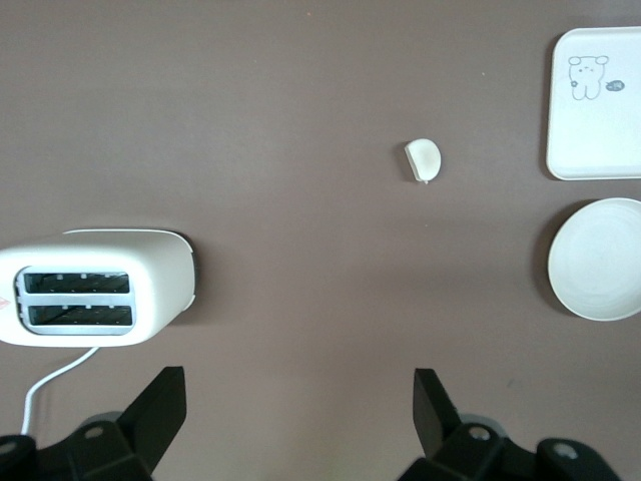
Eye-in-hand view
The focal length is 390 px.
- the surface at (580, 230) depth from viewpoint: 62.5 centimeters.
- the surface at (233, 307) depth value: 64.1 centimeters.
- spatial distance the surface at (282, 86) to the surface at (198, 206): 22.7 centimeters.
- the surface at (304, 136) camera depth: 60.0 centimeters.
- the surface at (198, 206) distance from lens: 61.4 centimeters.
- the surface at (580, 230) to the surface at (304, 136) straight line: 46.9 centimeters.
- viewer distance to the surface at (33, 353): 64.9 centimeters.
